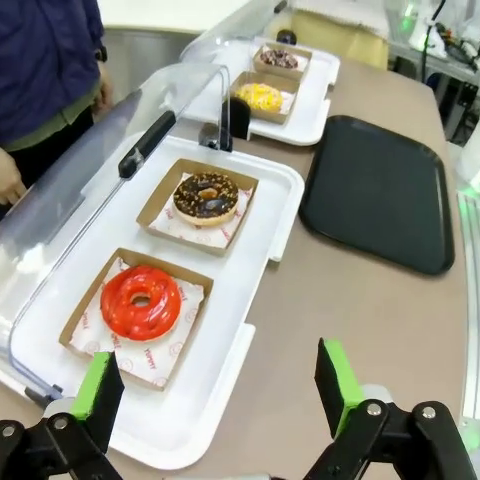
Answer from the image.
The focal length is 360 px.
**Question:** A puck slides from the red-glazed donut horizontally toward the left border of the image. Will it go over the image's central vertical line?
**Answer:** no

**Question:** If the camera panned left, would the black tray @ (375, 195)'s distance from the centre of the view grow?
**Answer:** yes

